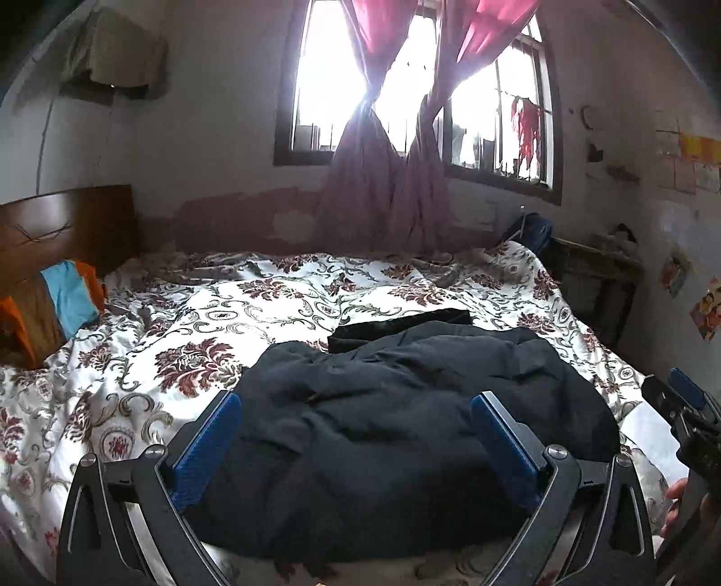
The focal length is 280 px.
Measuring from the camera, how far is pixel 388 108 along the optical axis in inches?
46.43

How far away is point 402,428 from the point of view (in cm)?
22.7

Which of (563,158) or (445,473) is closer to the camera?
(445,473)

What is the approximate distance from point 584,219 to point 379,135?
1596mm

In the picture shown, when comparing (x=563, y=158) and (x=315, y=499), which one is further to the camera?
(x=563, y=158)

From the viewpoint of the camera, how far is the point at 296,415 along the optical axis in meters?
0.255

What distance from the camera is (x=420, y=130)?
1.184 meters

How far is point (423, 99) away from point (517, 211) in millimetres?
851

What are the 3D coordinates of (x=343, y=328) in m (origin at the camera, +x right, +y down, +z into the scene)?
(-0.023, 0.026, 0.460)

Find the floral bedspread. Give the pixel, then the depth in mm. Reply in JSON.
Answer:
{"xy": [189, 334], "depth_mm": 470}

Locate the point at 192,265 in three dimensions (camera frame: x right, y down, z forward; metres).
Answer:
(-0.718, -0.209, 1.046)

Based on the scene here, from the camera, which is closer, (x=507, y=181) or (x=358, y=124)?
(x=358, y=124)

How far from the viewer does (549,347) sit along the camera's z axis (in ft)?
1.205

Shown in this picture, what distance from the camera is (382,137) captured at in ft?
3.839

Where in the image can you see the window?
(406, 90)

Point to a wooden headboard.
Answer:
[68,226]

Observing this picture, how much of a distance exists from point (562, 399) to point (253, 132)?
1.547 metres

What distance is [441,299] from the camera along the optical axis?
0.712 m

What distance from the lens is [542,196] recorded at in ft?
4.489

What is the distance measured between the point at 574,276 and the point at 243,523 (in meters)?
1.717

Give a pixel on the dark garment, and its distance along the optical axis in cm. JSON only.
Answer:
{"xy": [406, 406], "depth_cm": 25.1}
